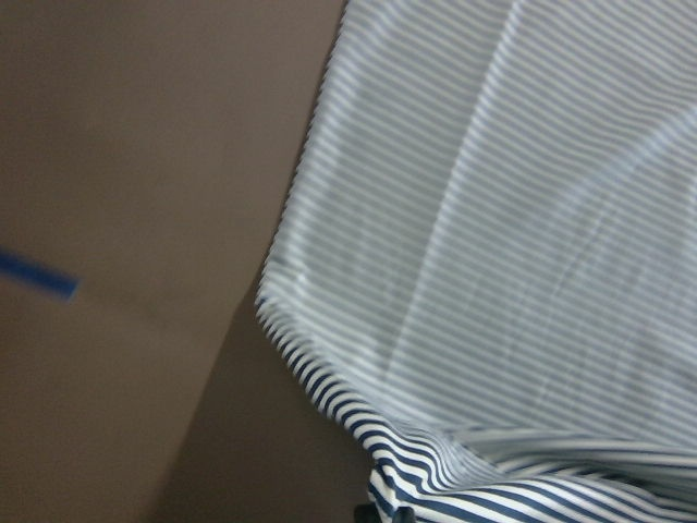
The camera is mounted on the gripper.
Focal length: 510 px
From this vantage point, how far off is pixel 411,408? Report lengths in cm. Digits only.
27.5
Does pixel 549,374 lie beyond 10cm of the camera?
Yes
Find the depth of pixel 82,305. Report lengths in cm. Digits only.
25.6
